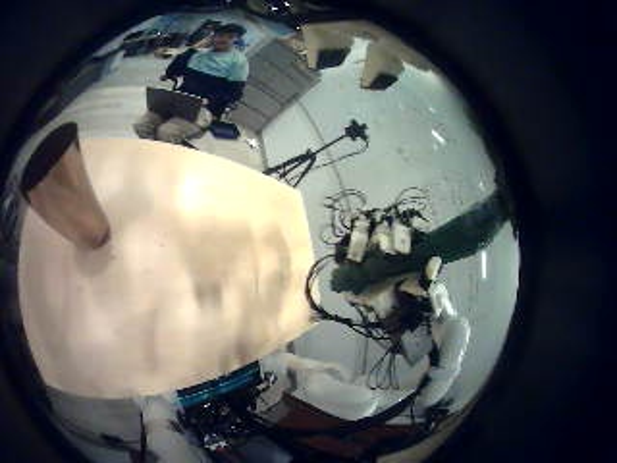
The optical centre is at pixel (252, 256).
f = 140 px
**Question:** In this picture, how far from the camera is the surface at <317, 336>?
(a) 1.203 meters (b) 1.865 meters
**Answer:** (a)

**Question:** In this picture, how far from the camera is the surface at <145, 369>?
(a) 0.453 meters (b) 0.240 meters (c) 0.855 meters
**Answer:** (b)

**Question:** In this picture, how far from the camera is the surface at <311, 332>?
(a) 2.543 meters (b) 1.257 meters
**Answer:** (b)

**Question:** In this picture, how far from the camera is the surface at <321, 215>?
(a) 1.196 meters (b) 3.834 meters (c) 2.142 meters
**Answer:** (a)

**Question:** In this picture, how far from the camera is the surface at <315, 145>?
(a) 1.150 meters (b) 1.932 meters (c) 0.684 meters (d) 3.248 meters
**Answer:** (a)

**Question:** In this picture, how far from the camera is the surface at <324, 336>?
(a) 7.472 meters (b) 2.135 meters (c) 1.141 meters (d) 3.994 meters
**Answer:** (c)

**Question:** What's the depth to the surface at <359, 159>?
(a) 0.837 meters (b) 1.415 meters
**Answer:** (a)

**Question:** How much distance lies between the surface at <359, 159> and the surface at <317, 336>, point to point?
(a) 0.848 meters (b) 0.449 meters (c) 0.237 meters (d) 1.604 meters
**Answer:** (d)

